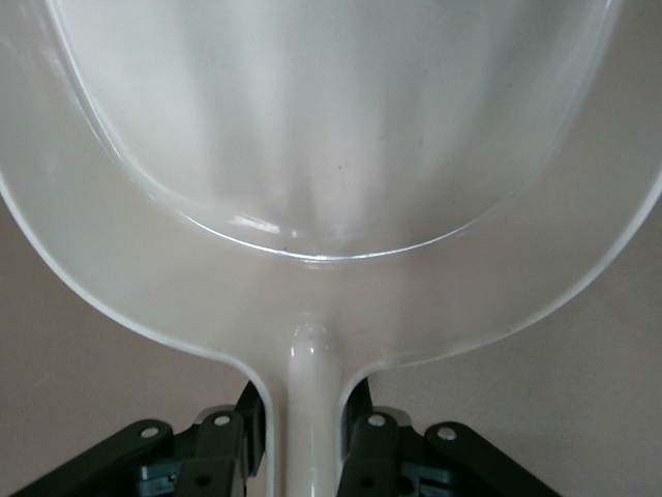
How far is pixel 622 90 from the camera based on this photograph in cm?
13.8

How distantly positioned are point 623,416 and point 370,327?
0.507ft

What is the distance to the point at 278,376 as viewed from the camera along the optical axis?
0.466 feet

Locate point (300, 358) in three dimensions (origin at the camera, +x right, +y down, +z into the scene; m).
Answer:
(-0.012, 0.039, 0.147)

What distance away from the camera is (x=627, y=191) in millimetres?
126

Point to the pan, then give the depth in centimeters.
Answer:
(331, 155), 17.0 centimeters

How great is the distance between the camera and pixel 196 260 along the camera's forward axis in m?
0.171

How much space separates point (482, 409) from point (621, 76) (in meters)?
0.165

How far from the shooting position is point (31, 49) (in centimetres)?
14.9

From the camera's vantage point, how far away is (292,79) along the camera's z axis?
0.162 meters

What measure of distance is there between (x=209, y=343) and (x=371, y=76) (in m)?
0.119

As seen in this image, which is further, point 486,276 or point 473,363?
point 473,363

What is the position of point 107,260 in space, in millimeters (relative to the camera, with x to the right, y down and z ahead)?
(-85, 3, 148)

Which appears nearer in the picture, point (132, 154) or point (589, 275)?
point (589, 275)

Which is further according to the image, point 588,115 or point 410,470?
point 588,115

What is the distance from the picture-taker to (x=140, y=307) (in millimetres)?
143

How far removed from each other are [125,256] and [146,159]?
4.8 cm

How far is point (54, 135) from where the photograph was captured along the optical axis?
0.152 m
